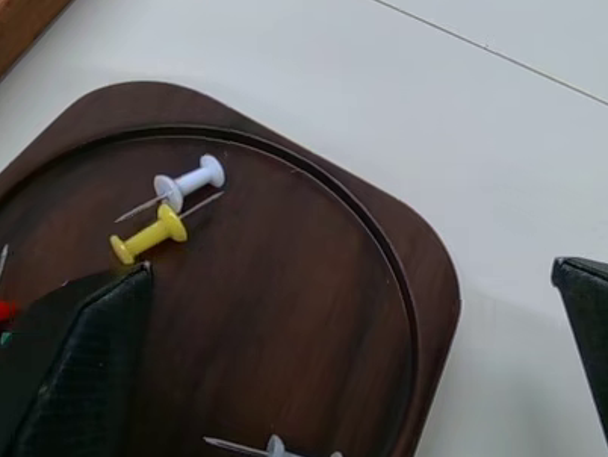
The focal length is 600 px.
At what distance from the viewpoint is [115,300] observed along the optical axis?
0.085m

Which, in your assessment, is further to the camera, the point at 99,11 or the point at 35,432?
the point at 99,11

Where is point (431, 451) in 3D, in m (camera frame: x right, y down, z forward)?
(0.026, 0.046, 0.122)

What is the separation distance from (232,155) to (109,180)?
0.028 meters

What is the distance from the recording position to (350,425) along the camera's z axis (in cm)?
11.2

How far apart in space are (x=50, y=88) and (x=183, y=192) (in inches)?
1.82

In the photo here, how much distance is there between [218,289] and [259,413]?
26 mm

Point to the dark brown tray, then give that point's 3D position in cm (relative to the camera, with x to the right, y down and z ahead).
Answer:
(274, 335), at (-0.6, 2.1, 11.8)

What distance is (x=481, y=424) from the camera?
12.6 cm

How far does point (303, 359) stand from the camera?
4.60 inches

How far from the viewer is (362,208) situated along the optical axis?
13.6cm

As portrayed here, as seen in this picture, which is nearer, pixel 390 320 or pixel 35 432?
pixel 35 432

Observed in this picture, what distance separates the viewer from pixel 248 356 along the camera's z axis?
0.377 ft

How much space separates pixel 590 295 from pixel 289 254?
0.059 metres

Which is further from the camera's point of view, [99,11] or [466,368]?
[99,11]

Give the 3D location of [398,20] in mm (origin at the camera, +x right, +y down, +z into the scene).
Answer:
(30, -66, 188)

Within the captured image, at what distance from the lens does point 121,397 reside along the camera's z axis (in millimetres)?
89

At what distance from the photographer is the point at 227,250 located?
12.4 cm
